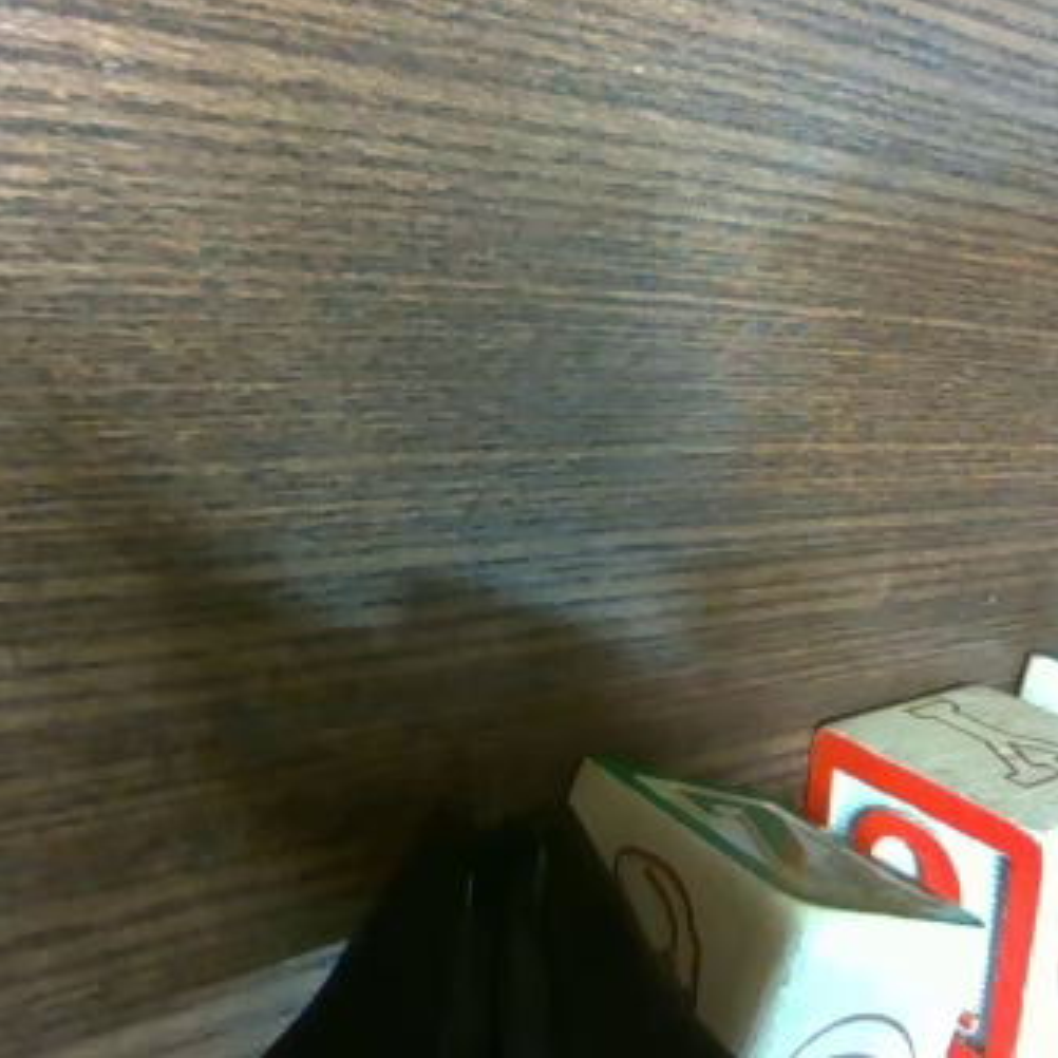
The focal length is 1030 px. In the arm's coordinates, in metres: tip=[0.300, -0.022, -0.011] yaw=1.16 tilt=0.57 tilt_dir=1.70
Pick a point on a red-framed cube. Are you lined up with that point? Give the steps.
Red-framed cube: pixel (1005, 847)
Where the gripper would land: (470, 827)
Gap right in the image ≈ 0.046 m
Gap up in the image ≈ -0.002 m
Image right, in the arm's axes = (cos(yaw), sin(yaw)) = (cos(1.16), sin(1.16)) = (0.399, 0.917)
Image up, in the arm's axes = (-sin(yaw), cos(yaw)) = (-0.917, 0.399)
Move = gap right × image right + gap up × image up = 0.046 × (0.399, 0.917) + (-0.002) × (-0.917, 0.399) = (0.020, 0.041) m
New position = tip + move = (0.300, -0.022) + (0.020, 0.041) = (0.320, 0.019) m
Distance to move = √(0.020² + 0.041²) = 0.046 m
Lined up (within 0.02 m)? 0.046 ≥ 0.02, so no
